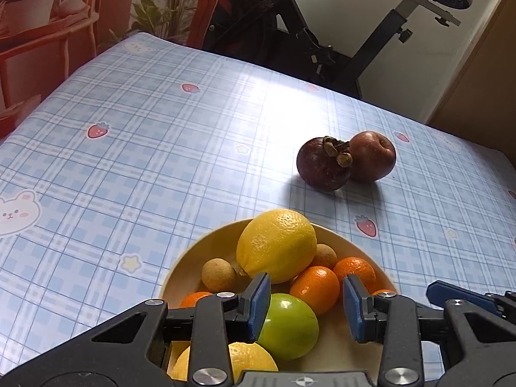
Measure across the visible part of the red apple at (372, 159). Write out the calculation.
Real span ~ 5.9 cm
Edges: (372, 131), (373, 181)
Apparent span = sqrt((373 - 372)**2 + (181 - 131)**2) = 50 px
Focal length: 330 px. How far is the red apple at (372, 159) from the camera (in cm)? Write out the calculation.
Distance = focal length * real span / apparent span = 330 * 5.9 / 50 = 38.9 cm
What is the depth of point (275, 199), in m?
0.332
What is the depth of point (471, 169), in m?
0.555
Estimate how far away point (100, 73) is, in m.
0.382
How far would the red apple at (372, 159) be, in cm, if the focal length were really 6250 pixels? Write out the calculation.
Distance = focal length * real span / apparent span = 6250 * 5.9 / 50 = 737.5 cm
